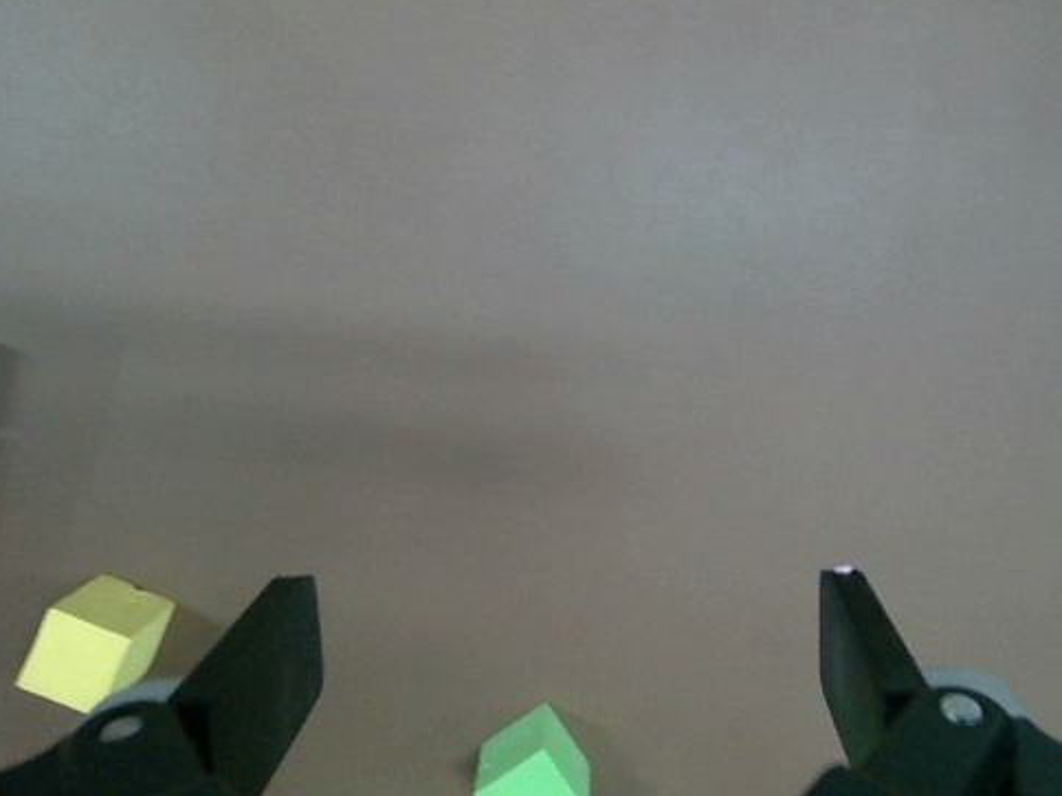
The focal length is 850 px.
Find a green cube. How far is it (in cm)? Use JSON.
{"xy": [535, 757], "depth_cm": 59.3}
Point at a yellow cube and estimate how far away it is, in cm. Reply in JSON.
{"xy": [95, 640], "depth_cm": 57.0}
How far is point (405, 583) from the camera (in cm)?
64.0
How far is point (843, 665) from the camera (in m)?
0.131
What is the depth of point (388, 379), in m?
0.633
